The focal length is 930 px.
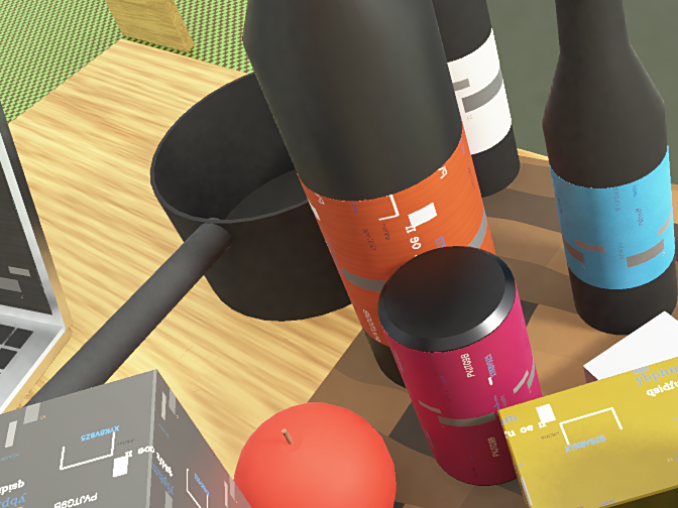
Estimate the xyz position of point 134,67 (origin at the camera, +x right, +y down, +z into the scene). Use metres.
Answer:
(-0.208, -0.190, 0.947)

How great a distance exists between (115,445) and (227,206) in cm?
42.9

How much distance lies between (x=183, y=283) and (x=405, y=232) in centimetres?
14.7

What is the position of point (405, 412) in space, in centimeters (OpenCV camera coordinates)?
(3.9, 9.3, 54.2)

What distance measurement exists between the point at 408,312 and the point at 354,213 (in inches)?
2.27

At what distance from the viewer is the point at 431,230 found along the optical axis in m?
0.461

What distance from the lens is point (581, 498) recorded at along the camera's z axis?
0.389 m

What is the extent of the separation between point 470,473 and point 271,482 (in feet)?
0.353

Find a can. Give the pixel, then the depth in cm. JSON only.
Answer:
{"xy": [461, 355], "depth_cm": 41.4}

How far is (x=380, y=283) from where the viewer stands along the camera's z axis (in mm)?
485

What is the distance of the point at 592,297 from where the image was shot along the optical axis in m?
0.524

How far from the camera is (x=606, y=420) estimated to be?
412mm

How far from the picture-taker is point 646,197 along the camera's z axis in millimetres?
465

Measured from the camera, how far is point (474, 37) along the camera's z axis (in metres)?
0.573

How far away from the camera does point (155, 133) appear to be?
2.769ft
